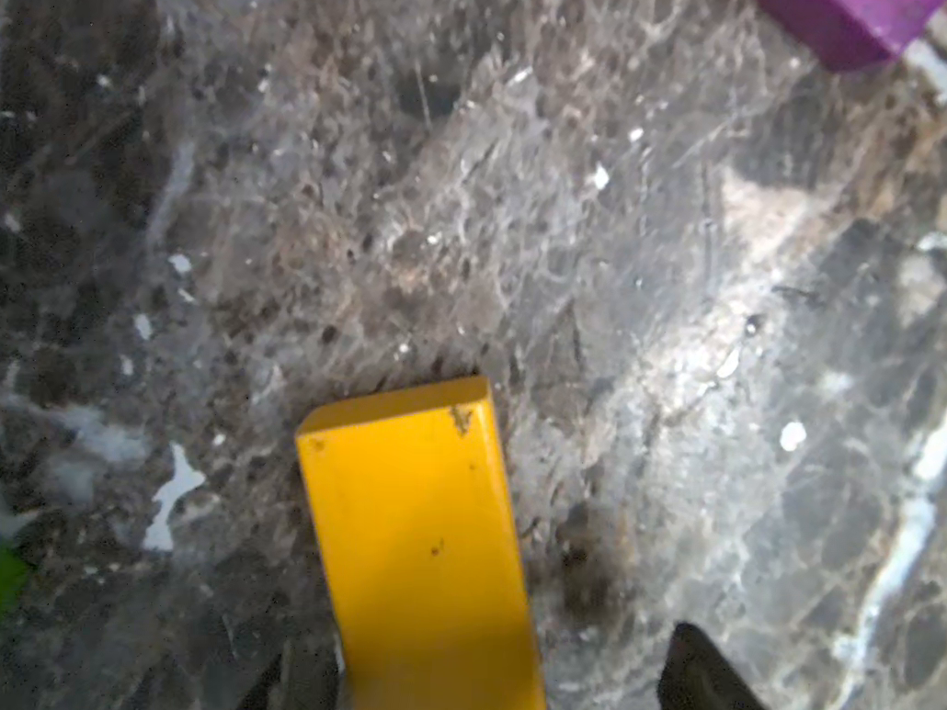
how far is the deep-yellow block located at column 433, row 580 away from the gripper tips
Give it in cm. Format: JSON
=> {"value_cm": 1.4}
